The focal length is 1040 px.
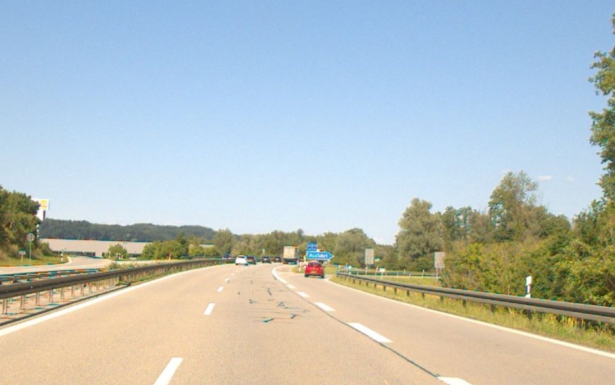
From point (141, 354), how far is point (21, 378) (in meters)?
3.59

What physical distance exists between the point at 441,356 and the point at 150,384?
6.03m

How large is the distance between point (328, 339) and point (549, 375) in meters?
6.22

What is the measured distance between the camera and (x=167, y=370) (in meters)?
13.7

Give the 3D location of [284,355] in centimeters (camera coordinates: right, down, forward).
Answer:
(-37, 246, 1644)

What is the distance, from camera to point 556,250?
5350cm

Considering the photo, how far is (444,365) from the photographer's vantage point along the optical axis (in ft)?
50.5

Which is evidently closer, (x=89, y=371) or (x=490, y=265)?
(x=89, y=371)

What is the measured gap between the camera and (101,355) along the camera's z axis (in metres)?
15.6

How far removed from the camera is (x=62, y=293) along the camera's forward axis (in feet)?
106

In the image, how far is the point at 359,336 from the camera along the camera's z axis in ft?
68.7

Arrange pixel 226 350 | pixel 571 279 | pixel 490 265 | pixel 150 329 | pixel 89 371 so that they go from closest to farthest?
pixel 89 371 → pixel 226 350 → pixel 150 329 → pixel 571 279 → pixel 490 265

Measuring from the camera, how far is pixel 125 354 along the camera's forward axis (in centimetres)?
1593

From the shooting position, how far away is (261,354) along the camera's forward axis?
16407 mm

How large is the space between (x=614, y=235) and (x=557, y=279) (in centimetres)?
465

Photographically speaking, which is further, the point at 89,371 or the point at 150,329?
the point at 150,329

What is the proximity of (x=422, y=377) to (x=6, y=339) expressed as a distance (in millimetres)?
7913

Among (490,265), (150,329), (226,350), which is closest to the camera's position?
(226,350)

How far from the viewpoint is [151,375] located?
13.1 metres

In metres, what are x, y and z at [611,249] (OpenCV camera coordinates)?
(13.40, 2.41, 46.34)

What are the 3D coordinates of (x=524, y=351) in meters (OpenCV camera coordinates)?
(3.86, 2.70, 18.59)

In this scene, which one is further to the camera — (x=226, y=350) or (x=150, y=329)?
(x=150, y=329)

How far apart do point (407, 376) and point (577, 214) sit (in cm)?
4114
